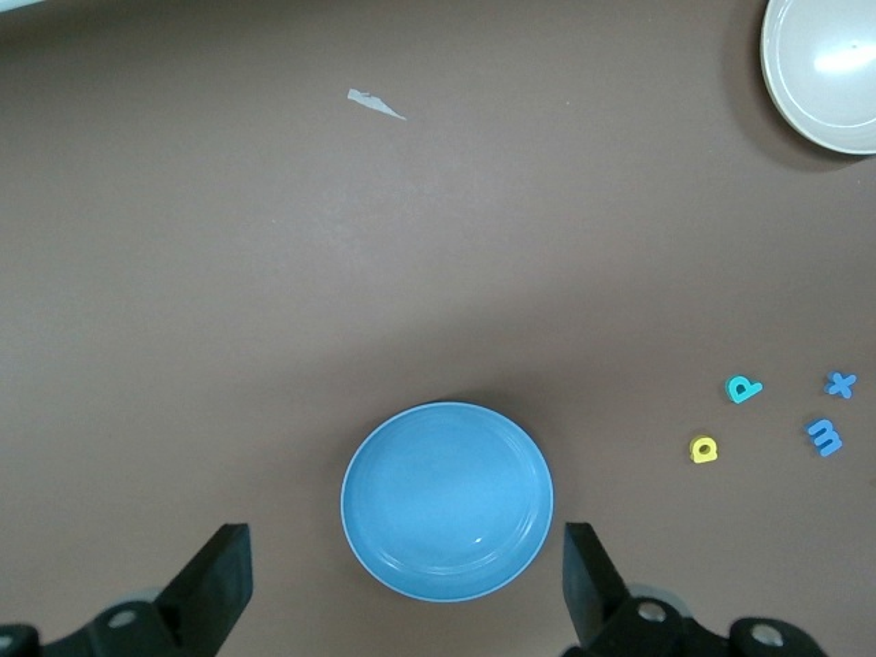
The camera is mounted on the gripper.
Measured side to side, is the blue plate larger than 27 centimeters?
No
